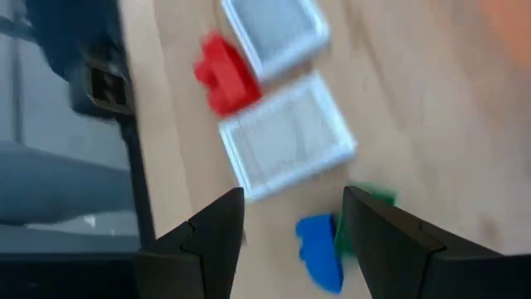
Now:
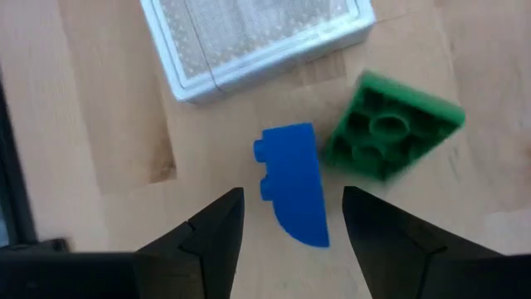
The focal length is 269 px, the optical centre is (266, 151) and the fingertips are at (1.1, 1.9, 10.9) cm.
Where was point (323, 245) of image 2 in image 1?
[338, 289]
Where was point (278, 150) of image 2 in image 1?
[310, 231]
